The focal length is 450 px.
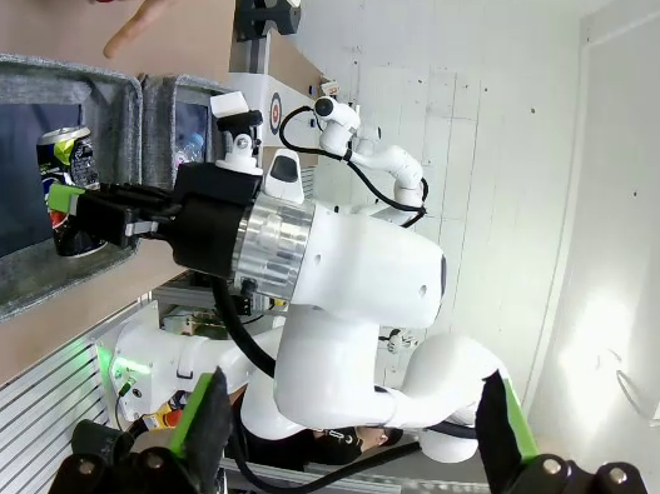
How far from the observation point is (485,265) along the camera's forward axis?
3285mm

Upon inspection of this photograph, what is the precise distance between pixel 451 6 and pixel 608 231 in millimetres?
1953

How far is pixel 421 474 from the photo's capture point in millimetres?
3050

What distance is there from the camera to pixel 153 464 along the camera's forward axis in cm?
8.7

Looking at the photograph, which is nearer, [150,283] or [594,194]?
[150,283]

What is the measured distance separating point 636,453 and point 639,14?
254.7 centimetres

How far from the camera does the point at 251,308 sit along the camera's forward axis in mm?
1990

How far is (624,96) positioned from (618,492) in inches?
120.48

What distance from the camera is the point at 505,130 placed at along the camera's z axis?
3.098m

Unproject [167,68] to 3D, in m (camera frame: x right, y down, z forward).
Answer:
(-0.268, -0.298, 0.681)

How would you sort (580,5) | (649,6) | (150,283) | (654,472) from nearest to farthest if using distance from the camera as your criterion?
(150,283), (654,472), (649,6), (580,5)

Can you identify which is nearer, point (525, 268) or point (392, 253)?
point (392, 253)

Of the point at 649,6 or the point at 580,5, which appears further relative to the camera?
the point at 580,5

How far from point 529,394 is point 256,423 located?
3.353 m

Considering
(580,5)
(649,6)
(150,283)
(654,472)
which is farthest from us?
(580,5)

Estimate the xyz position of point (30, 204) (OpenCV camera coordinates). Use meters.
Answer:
(-0.326, -0.051, 0.421)

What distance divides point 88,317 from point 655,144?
8.727 ft

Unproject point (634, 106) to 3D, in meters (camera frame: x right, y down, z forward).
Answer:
(1.834, -0.876, 2.236)

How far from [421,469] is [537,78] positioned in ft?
9.995

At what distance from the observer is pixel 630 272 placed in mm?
2197

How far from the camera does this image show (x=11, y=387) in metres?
0.540

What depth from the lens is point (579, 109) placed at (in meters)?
2.947

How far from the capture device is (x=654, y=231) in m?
2.000
